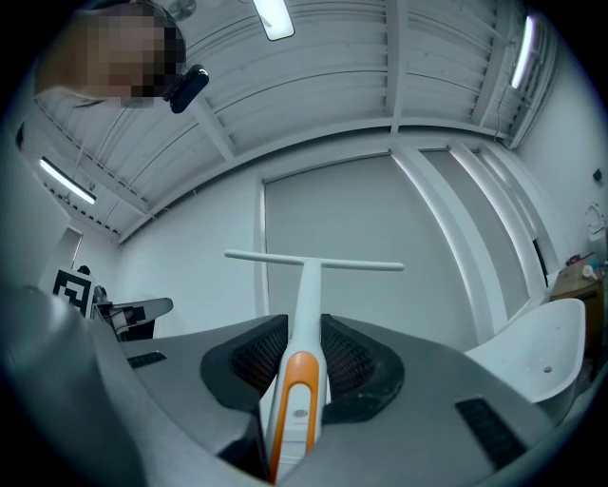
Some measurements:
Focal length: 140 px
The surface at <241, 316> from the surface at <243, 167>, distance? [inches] 62.3 inches
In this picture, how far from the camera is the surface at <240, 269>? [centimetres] 97.3 centimetres
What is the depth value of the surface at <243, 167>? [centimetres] 152.9 centimetres
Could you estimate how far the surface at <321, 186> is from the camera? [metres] 1.334 metres
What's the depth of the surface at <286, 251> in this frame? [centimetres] 113.1 centimetres
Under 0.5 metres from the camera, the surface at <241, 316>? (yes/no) no
